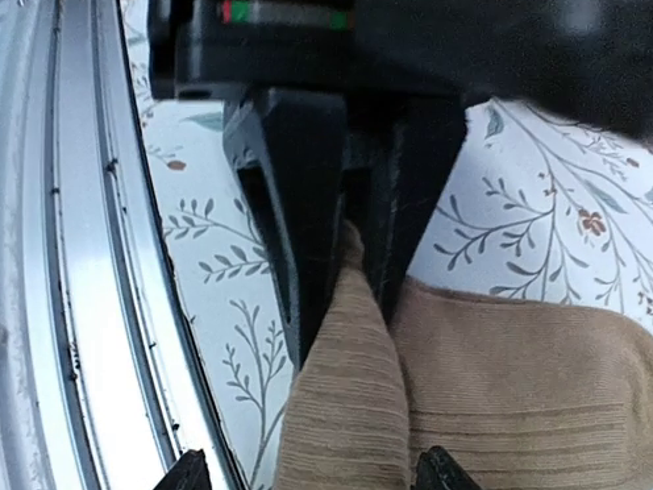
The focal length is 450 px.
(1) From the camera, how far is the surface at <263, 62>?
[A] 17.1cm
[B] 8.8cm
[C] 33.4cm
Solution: [B]
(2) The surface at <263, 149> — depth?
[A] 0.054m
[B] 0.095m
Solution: [B]
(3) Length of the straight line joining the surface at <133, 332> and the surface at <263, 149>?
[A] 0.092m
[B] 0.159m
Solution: [A]
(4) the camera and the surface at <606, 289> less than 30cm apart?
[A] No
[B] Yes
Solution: [B]
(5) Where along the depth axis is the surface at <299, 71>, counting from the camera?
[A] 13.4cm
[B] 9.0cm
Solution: [B]
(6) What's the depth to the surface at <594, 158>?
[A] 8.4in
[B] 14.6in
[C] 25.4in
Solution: [A]
